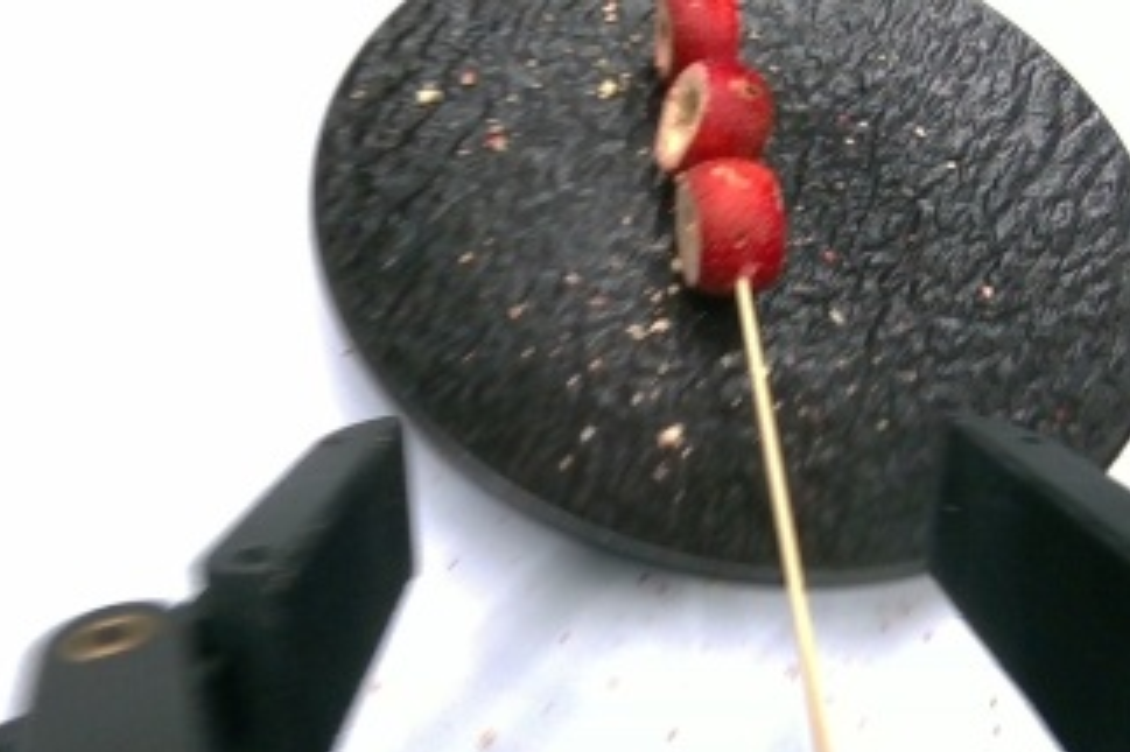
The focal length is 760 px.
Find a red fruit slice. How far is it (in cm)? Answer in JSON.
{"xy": [718, 103], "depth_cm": 18.4}
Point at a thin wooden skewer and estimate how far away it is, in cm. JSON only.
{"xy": [788, 550], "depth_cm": 14.2}
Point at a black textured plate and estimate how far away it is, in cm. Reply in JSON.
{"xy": [970, 295], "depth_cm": 18.9}
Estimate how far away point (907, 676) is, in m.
0.16
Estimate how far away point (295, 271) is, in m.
0.19
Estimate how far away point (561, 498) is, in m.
0.14
